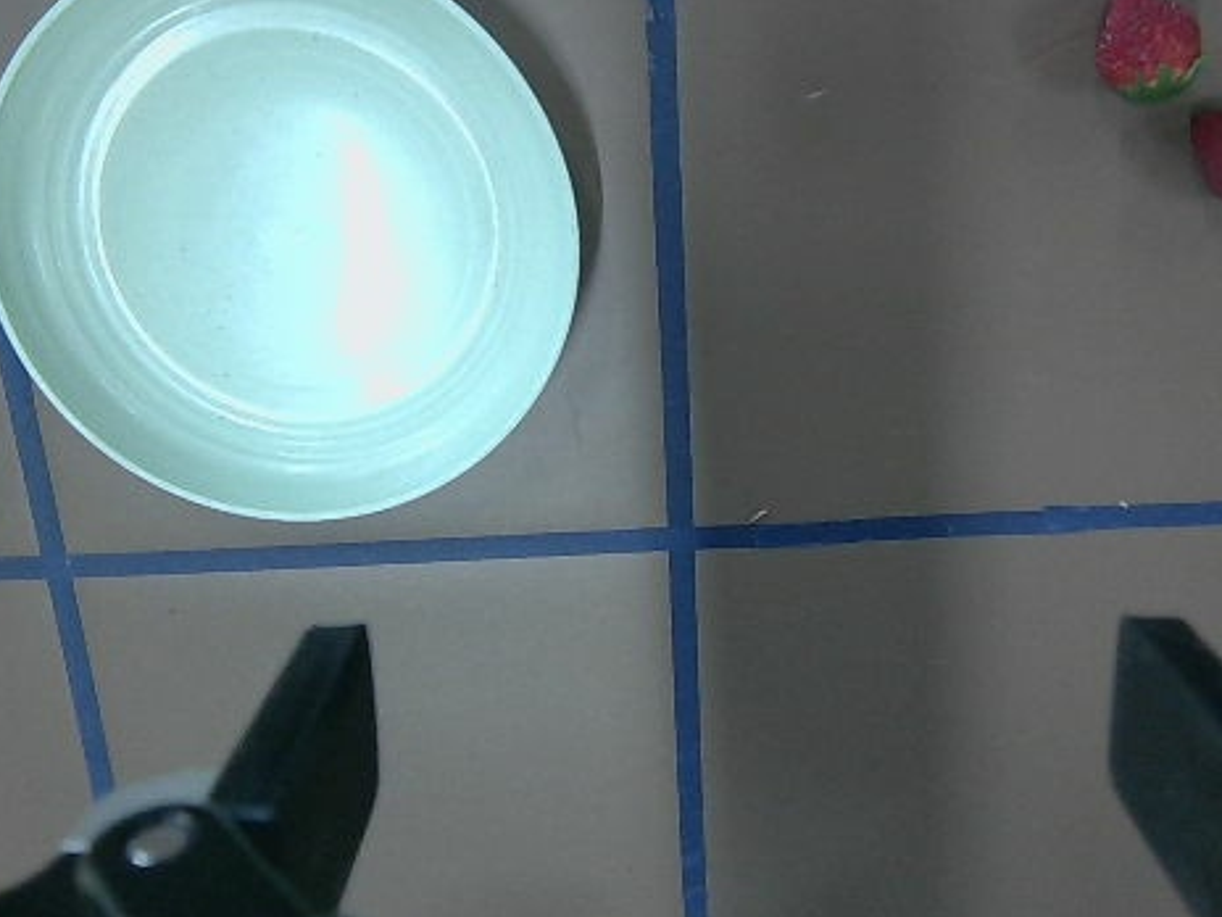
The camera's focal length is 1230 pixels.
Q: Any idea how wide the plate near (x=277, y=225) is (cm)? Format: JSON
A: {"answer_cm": 19.8}
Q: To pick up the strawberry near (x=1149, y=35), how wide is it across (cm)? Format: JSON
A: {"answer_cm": 3.3}
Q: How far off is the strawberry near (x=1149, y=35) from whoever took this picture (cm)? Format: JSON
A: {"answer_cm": 38.6}
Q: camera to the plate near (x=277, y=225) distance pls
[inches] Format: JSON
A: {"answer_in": 16.7}
